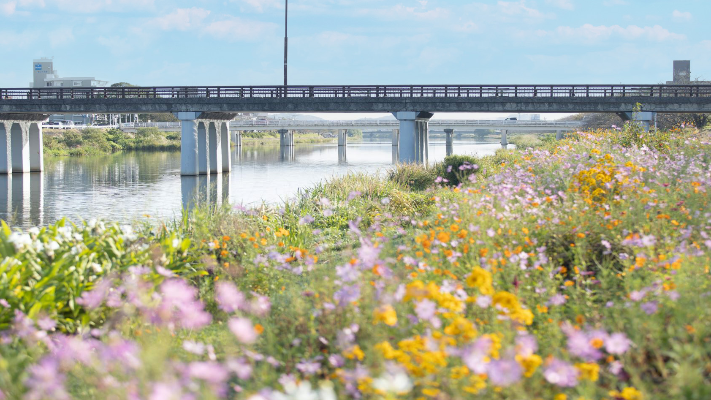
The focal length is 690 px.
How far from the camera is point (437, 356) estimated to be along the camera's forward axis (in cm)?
394

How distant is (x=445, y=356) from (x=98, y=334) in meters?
3.40

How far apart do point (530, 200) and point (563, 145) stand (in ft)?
56.6

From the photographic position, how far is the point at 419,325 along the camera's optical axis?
548cm

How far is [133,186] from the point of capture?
125ft

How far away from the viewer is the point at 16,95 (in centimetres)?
4770

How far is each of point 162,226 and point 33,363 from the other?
16.9 feet

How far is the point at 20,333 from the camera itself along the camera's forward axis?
450cm

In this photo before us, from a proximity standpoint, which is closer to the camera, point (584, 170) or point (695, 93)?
point (584, 170)

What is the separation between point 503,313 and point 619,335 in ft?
4.48

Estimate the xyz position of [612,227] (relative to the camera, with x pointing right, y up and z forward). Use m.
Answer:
(3.25, -0.34, 8.85)

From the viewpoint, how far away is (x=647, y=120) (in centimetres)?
4104

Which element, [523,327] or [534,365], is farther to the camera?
[523,327]

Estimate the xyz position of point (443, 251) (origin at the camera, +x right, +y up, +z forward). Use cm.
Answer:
(93, -55, 740)

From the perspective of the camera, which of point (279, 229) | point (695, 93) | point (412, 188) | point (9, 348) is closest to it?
point (9, 348)

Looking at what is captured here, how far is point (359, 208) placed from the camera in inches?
628

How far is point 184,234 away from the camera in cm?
1152

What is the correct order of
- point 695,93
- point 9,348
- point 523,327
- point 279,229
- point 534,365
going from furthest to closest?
point 695,93 > point 279,229 > point 9,348 > point 523,327 > point 534,365

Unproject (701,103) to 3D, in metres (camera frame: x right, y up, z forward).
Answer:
(20.02, 5.60, 40.52)

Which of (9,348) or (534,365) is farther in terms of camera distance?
(9,348)

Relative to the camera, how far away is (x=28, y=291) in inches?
256

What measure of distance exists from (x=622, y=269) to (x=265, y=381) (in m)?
5.16

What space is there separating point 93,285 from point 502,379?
5083 mm
